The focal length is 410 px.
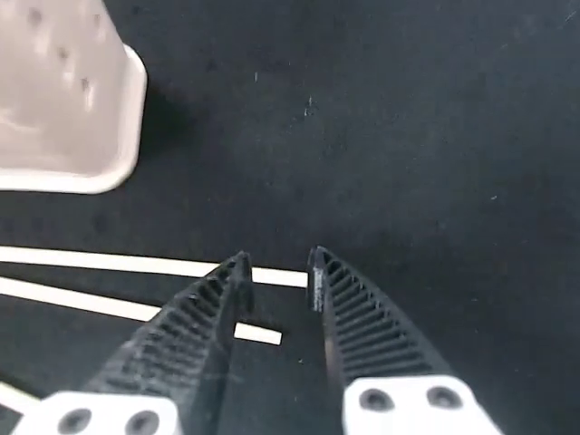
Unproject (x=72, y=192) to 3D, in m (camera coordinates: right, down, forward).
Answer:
(-0.090, -0.008, 0.174)

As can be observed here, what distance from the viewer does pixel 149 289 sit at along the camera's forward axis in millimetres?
166

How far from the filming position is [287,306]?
16.6cm

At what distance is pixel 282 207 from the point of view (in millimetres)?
175

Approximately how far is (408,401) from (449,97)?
0.15 meters

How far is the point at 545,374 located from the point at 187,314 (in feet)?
0.48

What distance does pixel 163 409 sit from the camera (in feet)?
0.24

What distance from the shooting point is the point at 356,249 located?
0.17 metres

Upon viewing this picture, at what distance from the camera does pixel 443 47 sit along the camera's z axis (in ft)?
0.64

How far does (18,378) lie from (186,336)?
106mm

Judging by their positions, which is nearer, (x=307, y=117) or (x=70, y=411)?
(x=70, y=411)

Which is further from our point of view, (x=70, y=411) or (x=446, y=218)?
(x=446, y=218)

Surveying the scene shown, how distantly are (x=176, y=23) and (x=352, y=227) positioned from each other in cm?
12.6

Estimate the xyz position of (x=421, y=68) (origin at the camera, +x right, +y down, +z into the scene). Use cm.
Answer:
(6.4, -6.6, 19.2)

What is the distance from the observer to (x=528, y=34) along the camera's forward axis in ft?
0.65

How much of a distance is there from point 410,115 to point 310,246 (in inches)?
2.97

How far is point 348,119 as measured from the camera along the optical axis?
18.5 centimetres

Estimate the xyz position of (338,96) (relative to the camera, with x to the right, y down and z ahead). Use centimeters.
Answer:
(2.4, -5.2, 18.8)

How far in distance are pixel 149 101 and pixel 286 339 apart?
0.391 feet

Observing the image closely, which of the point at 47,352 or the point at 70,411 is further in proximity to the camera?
the point at 47,352

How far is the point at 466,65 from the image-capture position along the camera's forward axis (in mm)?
193
